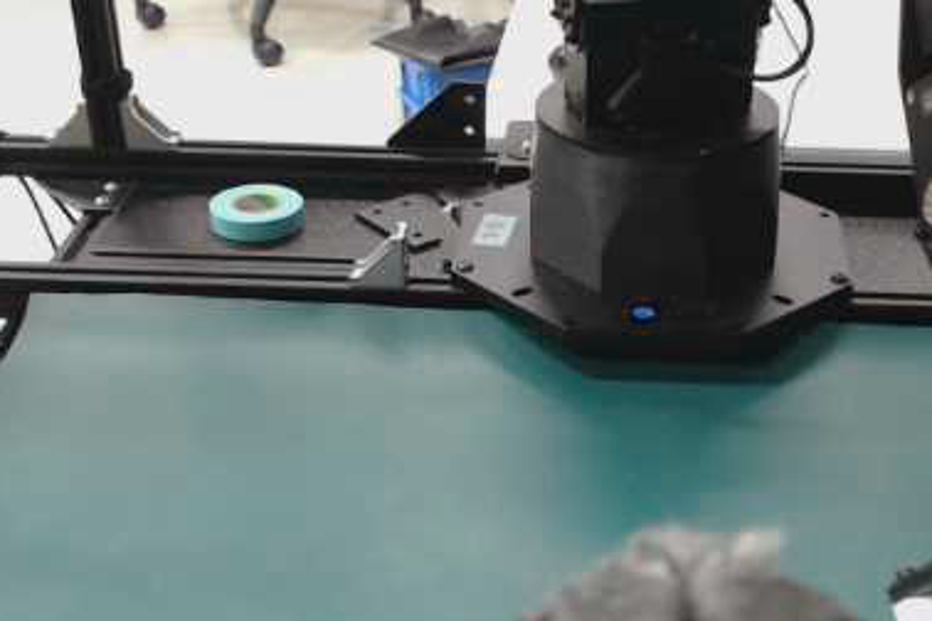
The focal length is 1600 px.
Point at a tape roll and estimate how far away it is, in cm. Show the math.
Pixel: (260, 213)
Edges: (208, 214), (304, 214)
Apparent size = 304 − 208 = 96 px
Real size ≈ 5.0 cm
Distance from the camera = focal length × real size / apparent size = 1600 × 5.0 / 96 = 83.3 cm
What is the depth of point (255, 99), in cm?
294.6
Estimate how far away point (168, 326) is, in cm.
76.4
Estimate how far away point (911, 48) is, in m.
0.55
